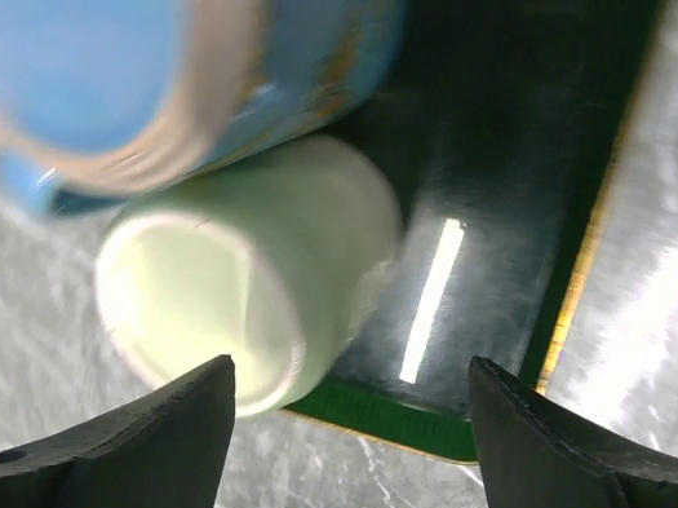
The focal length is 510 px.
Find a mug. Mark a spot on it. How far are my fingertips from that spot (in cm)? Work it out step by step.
Where the fingertips would meet: at (350, 370), depth ≈ 14.9 cm
Mug: at (257, 261), depth ≈ 13.7 cm
Forward = object depth - fingertip depth = 13.7 - 14.9 = -1.2 cm
Right of the fingertips ≈ -2.5 cm
Down from the fingertips ≈ -3.1 cm
Total distance = √(forward² + right² + down²) = √((-1.2)² + (-2.5)² + (-3.1)²) = 4.2 cm
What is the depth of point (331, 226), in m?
0.16
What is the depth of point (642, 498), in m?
0.06
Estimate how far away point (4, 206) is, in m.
0.28
